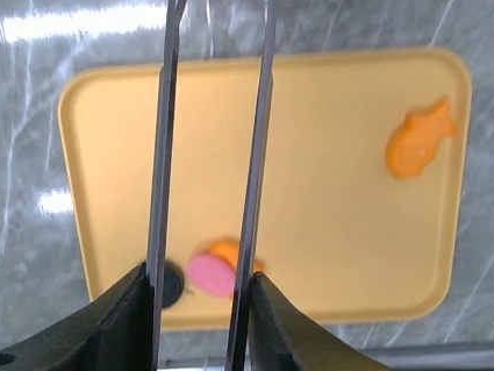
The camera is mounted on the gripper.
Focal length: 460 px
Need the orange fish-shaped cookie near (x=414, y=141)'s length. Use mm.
64 mm
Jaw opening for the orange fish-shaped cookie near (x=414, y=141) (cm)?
3.3 cm
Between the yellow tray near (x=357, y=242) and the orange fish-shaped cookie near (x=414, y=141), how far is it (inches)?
3.7 in
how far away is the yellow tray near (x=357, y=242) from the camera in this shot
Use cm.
38.2 cm
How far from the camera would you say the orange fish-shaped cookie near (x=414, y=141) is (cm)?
33.7 cm
